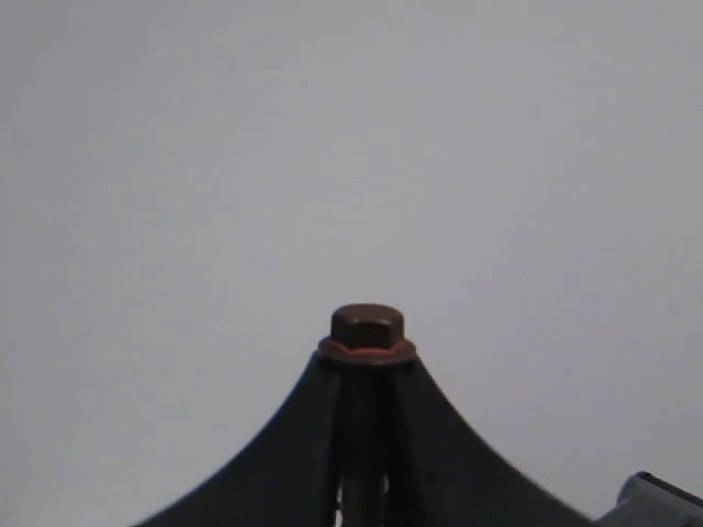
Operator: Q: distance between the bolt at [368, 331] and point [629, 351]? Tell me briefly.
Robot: It's about 51.3 centimeters.
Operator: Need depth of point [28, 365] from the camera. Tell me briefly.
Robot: Looks like 57.5 centimeters.
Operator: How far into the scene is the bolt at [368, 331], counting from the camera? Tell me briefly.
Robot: It's about 11.1 centimeters away.
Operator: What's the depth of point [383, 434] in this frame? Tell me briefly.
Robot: Estimated at 11.1 centimeters.
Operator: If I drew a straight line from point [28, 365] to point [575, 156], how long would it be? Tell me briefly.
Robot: Roughly 59.3 centimeters in a straight line.
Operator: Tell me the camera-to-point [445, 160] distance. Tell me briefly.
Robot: The depth is 52.4 centimeters.
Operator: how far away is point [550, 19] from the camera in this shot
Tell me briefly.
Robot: 50.5 centimeters, roughly.
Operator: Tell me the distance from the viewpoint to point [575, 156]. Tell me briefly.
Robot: Roughly 51.7 centimeters from the viewpoint.
